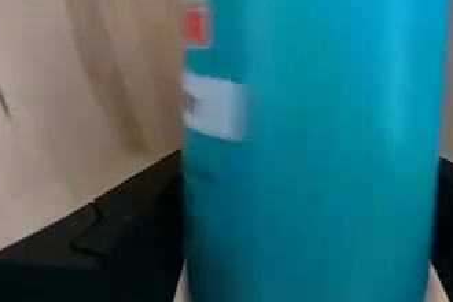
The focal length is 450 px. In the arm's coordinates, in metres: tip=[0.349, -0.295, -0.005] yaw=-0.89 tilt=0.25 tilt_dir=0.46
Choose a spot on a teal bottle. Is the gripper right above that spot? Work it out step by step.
Teal bottle: at (320, 77)
Going straight down, the gripper lands at: (308, 166)
Offset right in the image ≈ -0.004 m
Offset up in the image ≈ 0.025 m
Image right, in the arm's axes = (cos(yaw), sin(yaw)) = (cos(-0.89), sin(-0.89)) = (0.629, -0.777)
Image up, in the arm's axes = (-sin(yaw), cos(yaw)) = (0.777, 0.629)
Move = offset right · image right + offset up · image up = -0.004 · (0.629, -0.777) + 0.025 · (0.777, 0.629) = (0.017, 0.019) m
New position = tip + move = (0.349, -0.295) + (0.017, 0.019) = (0.366, -0.276) m
Distance to move = √(0.017² + 0.019²) = 0.025 m
Lined up (within 0.02 m)? 0.025 ≥ 0.02, so no
